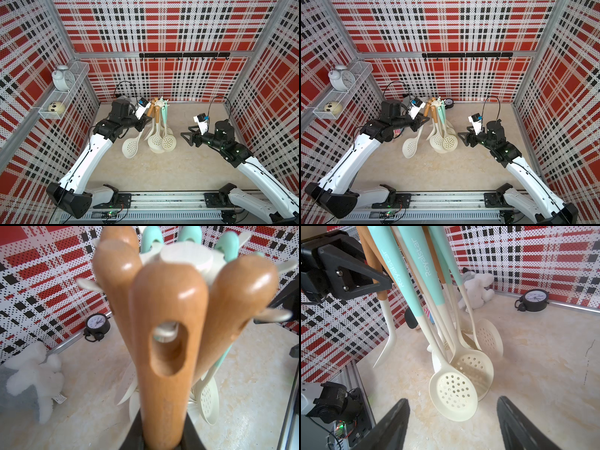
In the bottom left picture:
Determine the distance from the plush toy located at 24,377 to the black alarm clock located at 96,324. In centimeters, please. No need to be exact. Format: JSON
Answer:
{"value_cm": 26}
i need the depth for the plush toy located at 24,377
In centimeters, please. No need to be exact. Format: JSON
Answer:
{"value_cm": 34}
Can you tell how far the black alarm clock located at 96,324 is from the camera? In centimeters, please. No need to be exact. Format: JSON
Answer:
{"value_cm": 53}
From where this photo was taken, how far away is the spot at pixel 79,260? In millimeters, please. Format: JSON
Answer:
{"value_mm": 448}
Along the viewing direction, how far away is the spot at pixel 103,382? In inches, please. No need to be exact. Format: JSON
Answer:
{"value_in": 17}
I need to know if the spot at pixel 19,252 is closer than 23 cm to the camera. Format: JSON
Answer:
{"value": false}
